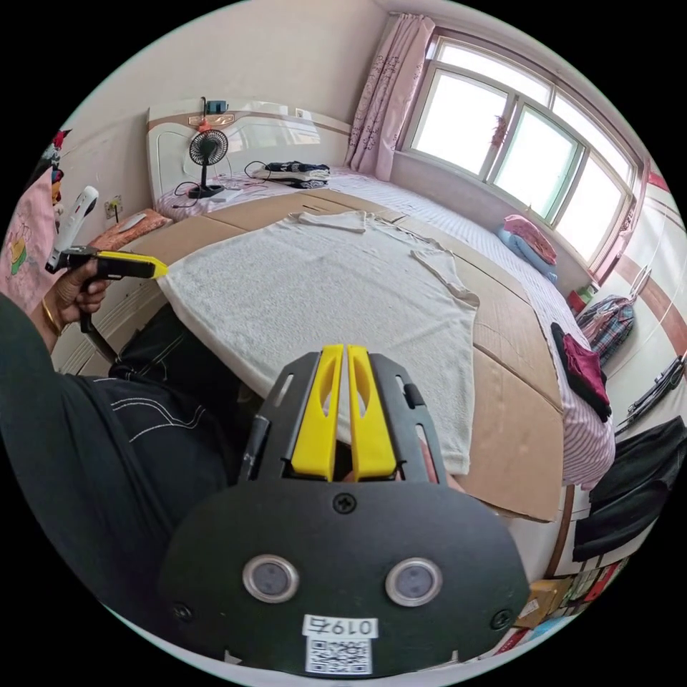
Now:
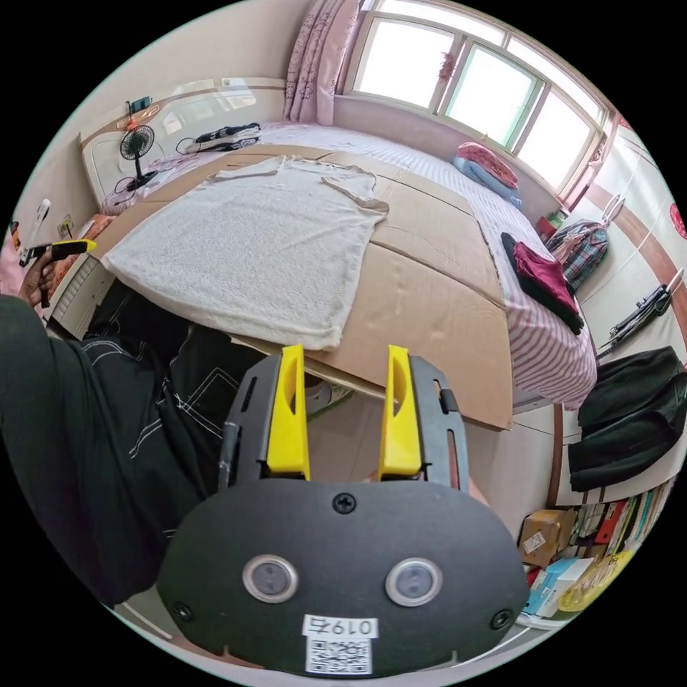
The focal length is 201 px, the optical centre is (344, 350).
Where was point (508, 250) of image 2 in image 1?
[557, 343]
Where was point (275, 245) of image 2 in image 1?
[392, 336]
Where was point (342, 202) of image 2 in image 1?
[437, 288]
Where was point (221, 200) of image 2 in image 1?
[312, 250]
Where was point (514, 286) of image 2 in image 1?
[564, 384]
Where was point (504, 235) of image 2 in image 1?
[554, 326]
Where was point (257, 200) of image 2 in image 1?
[355, 264]
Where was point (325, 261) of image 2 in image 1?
[443, 368]
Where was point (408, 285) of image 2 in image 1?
[504, 398]
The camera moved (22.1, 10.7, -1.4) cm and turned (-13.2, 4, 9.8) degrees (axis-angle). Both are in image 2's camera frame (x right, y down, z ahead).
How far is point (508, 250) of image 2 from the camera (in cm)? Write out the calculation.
Same point in image 1: (557, 343)
Lens distortion: too large to triangulate
Depth ≈ 73.1 cm
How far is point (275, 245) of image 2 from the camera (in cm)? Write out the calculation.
Same point in image 1: (392, 336)
Lens distortion: too large to triangulate
Depth ≈ 42.3 cm
